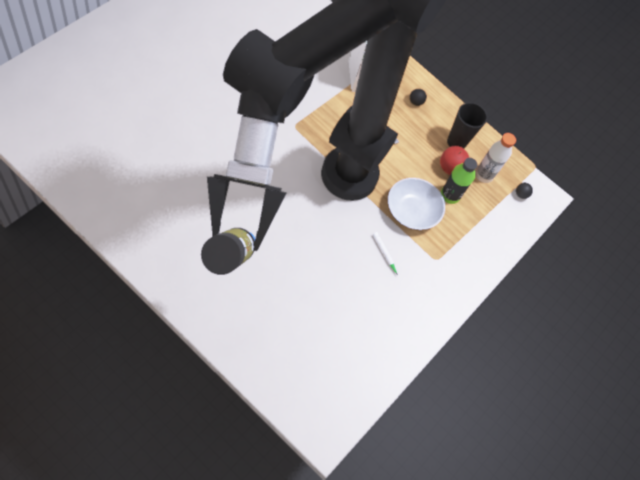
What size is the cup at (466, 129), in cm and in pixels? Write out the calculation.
Actual size ~ 10.3 cm
Edges: (460, 146), (476, 104)
Apparent size = sqrt((476 - 460)**2 + (146 - 104)**2) = 45 px
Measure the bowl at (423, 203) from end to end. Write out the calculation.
Actual size ~ 12.6 cm
Edges: (389, 203), (444, 203)
Apparent size = 444 - 389 = 55 px
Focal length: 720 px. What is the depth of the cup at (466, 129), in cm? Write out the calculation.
Distance = focal length * actual size / apparent size = 720 * 10.3 / 45 = 164.8 cm
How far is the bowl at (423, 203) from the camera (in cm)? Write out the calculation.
Distance = focal length * actual size / apparent size = 720 * 12.6 / 55 = 164.9 cm
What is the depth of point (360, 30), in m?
1.070
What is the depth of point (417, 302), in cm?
154.7
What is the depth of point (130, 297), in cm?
208.8
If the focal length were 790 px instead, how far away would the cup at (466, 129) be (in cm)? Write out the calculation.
Distance = focal length * actual size / apparent size = 790 * 10.3 / 45 = 180.8 cm
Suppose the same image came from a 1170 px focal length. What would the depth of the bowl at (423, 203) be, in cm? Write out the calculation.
Distance = focal length * actual size / apparent size = 1170 * 12.6 / 55 = 268.0 cm
